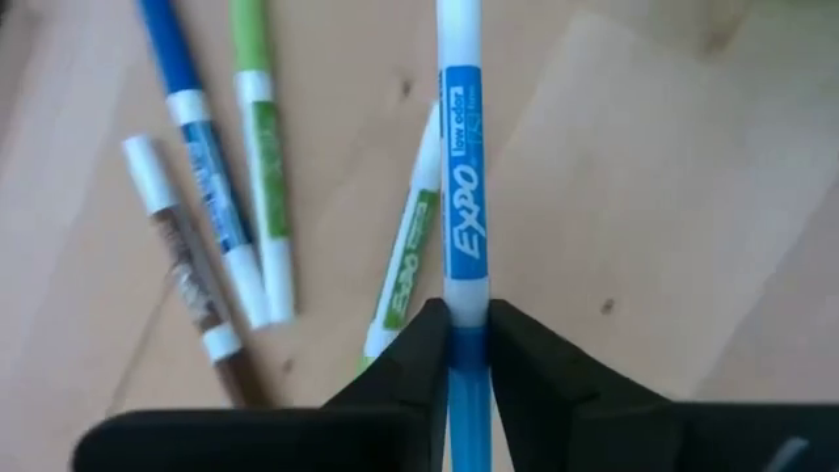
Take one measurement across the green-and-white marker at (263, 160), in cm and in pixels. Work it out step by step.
True size ~ 1.1 cm
Edge pixels: (249, 162), (280, 158)
Apparent size = sqrt((280 - 249)**2 + (162 - 158)**2) = 31 px
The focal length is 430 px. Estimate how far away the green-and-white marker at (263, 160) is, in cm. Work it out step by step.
Depth = focal length * true size / apparent size = 430 * 1.1 / 31 = 15.3 cm
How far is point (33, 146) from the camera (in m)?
0.158
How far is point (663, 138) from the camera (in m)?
0.130
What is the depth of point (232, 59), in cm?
14.7
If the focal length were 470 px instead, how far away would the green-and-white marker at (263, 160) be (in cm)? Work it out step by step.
Depth = focal length * true size / apparent size = 470 * 1.1 / 31 = 16.7 cm
